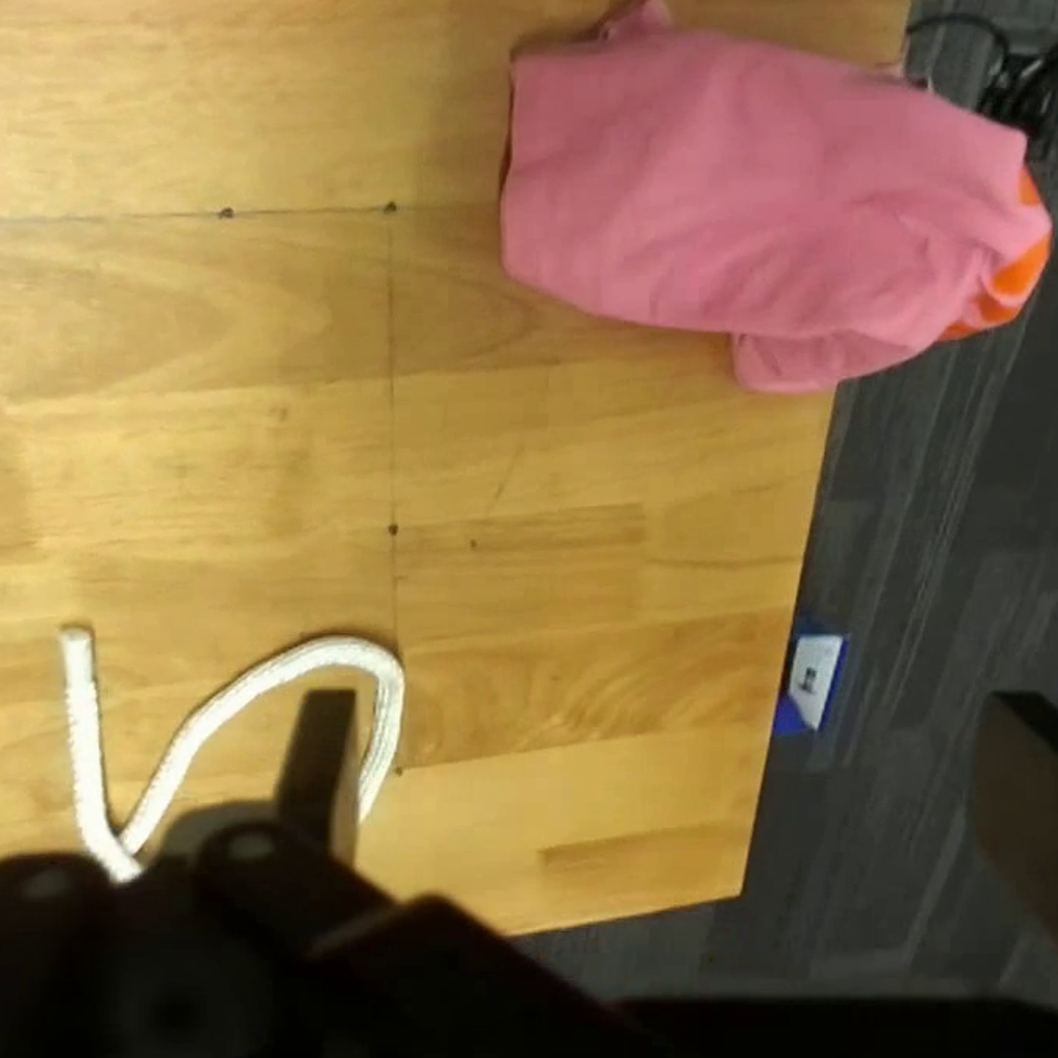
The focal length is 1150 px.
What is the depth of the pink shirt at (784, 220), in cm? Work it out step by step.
Actual span ≈ 21.0 cm
Edge pixels: (508, 133), (1027, 297)
Span in the image = sqrt((1027 - 508)^2 + (297 - 133)^2) = 544 px
Depth = focal length * actual span / span in the image = 1150 * 21.0 / 544 = 44.4 cm
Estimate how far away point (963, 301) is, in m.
0.435
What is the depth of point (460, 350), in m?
0.522
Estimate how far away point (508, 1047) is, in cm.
8.1
